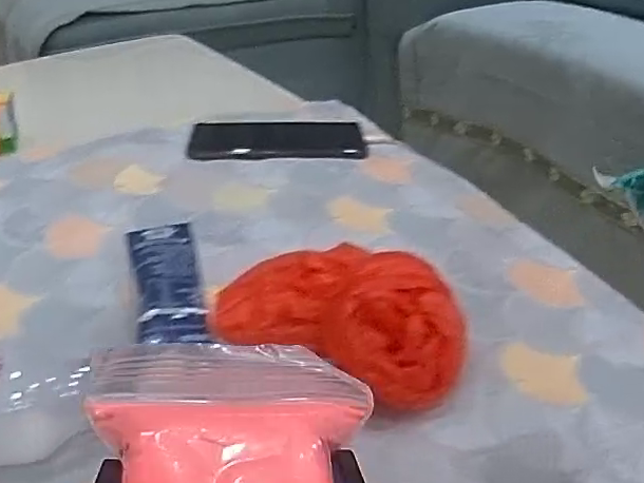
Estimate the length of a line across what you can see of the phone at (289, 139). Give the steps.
Physical span ≈ 16.4 cm
Edge pixels: (189, 141), (364, 139)
Span in pixels = √((364 - 189)² + (141 - 139)²) = 175 px
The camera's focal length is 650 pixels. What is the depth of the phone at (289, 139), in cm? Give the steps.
Depth = focal length · physical span / span in pixels = 650 · 16.4 / 175 = 60.9 cm
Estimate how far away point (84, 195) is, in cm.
52.1
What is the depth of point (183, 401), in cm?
12.5
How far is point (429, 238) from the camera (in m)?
0.45
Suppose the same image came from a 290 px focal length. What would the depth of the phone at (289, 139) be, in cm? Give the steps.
Depth = focal length · physical span / span in pixels = 290 · 16.4 / 175 = 27.2 cm
